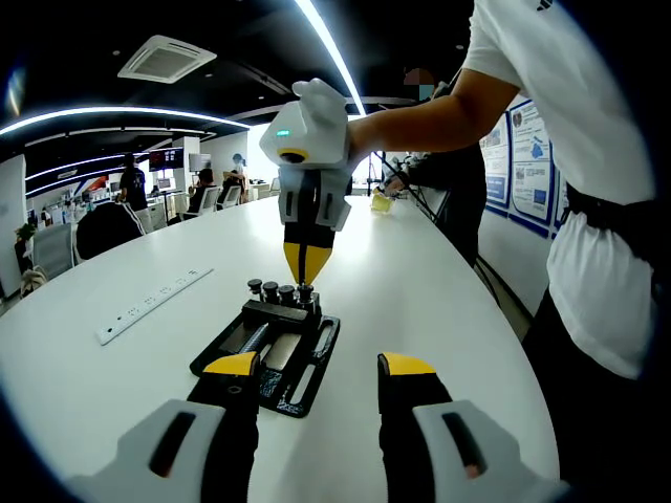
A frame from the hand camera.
**Question:** Measure how far point (281, 244) and point (327, 133) are from each other. [mm]
**Answer:** 444 mm

**Question:** From where this photo was taken, how far away is point (385, 351)? [mm]
**Answer:** 236 mm

**Question:** Determine whether point (197, 168) is positioned at a distance of less than 2000 mm from the camera. (Y/N)
**Answer:** N

**Question:** Is point (274, 87) nearer than 2000 mm to the camera or not? (Y/N)
**Answer:** N

